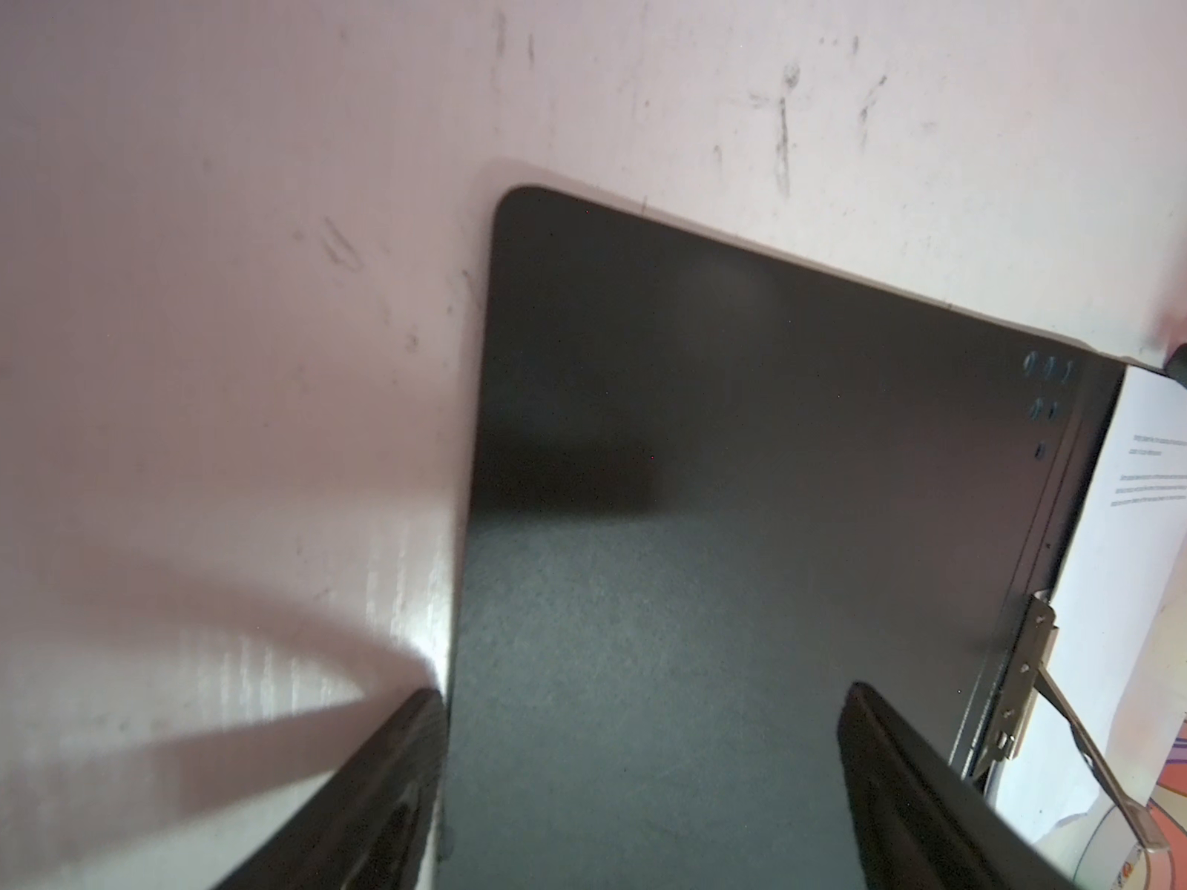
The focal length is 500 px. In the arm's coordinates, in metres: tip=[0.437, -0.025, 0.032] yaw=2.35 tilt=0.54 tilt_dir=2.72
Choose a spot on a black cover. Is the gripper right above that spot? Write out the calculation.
Black cover: pixel (780, 474)
Spot straight below the gripper: (584, 660)
Error right in the picture ≈ 0.054 m
Error up in the picture ≈ 0.032 m
Picture right, in the arm's axes = (cos(yaw), sin(yaw)) = (cos(2.35), sin(2.35)) = (-0.703, 0.711)
Picture up, in the arm's axes = (-sin(yaw), cos(yaw)) = (-0.711, -0.703)
Move = error right × picture right + error up × picture up = 0.054 × (-0.703, 0.711) + 0.032 × (-0.711, -0.703) = (-0.061, 0.016) m
Target = tip + move = (0.437, -0.025) + (-0.061, 0.016) = (0.376, -0.009) m
Length of the move = √((-0.061)² + 0.016²) = 0.063 m
Lined up (within 0.02 m)? 0.063 ≥ 0.02, so no
